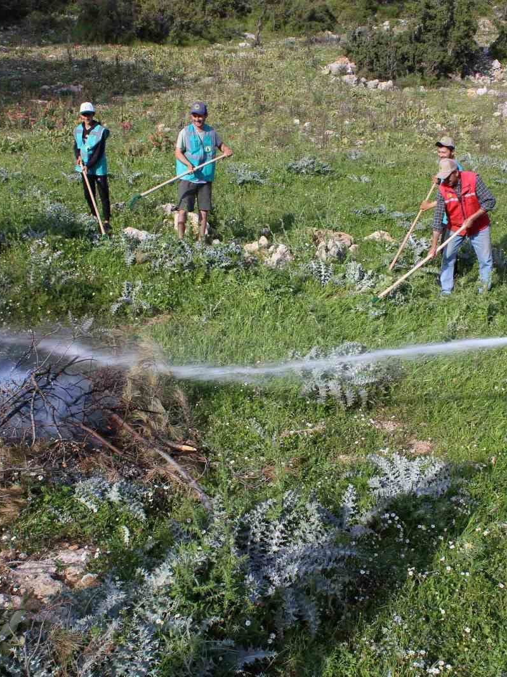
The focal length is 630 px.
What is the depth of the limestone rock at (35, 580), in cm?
397.7
